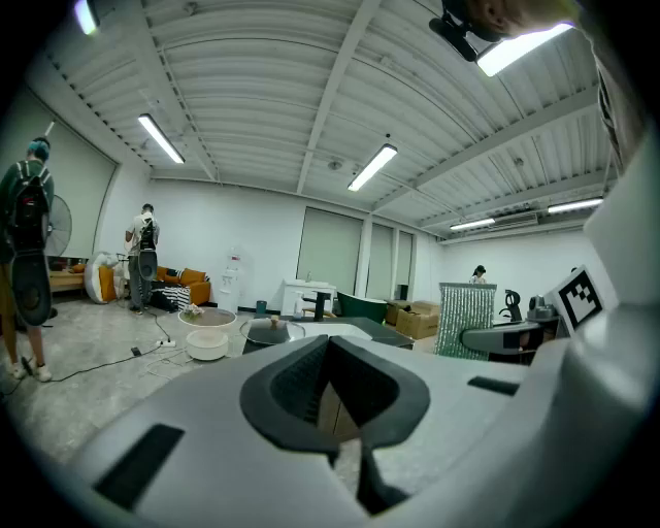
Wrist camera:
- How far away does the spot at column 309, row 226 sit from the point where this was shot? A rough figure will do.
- ~3.6 metres
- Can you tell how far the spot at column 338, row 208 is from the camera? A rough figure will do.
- ~3.8 metres
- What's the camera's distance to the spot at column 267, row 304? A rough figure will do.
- ~3.2 metres
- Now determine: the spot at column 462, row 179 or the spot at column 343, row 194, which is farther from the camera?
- the spot at column 343, row 194
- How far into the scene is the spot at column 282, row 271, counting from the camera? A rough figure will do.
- ~3.3 metres
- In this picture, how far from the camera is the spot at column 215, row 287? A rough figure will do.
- ~2.9 metres
